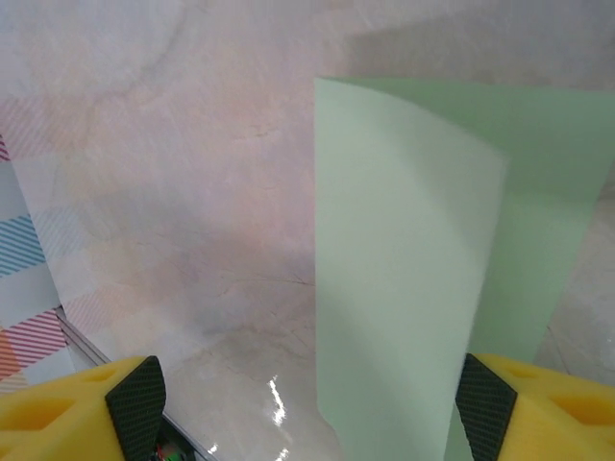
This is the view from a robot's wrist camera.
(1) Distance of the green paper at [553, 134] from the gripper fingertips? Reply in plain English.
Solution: About 3.8 inches from the green paper at [553, 134].
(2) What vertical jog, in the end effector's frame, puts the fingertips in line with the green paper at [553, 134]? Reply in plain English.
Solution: You'd move 2.0 inches up.
